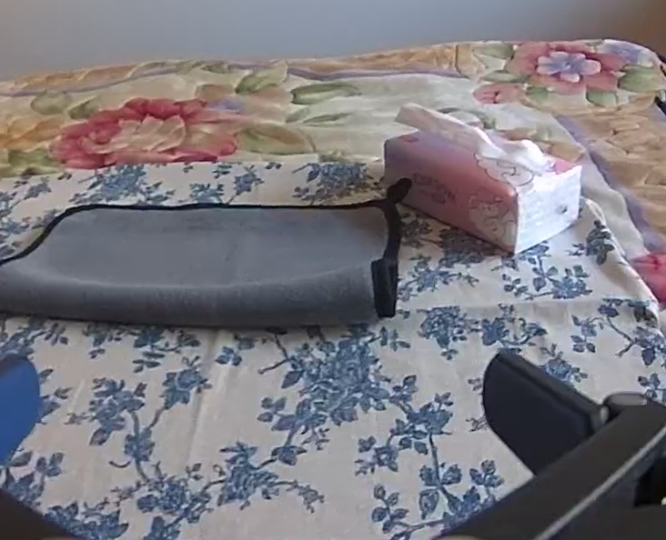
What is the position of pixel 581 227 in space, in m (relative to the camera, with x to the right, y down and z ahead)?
(0.212, -0.032, 0.546)

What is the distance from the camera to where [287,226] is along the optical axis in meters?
0.55

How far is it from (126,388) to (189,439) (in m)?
0.06

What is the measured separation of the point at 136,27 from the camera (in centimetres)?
175.3

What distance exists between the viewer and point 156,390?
1.267 ft

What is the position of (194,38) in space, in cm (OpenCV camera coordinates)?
(-38.1, -64.2, 176.8)

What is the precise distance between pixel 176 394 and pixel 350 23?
154.3 cm

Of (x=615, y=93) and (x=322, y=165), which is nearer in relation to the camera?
(x=322, y=165)

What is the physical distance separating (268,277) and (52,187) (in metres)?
0.33

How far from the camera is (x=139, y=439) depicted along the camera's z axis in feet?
1.14

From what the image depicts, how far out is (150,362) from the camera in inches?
16.08

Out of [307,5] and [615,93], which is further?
[307,5]

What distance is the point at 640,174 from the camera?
0.69 meters

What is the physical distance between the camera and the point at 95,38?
177.3cm

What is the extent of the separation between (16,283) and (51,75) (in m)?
0.78

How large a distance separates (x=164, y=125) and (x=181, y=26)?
3.323 feet

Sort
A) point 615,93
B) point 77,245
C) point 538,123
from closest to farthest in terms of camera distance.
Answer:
point 77,245
point 538,123
point 615,93

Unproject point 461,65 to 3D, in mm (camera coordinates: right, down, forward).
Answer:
(204, -311, 997)

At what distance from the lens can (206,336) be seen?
0.43m

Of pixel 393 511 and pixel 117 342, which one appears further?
pixel 117 342

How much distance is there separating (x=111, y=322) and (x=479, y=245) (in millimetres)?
288

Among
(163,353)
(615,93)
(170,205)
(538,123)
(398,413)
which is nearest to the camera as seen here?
(398,413)

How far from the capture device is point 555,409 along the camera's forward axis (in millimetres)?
104
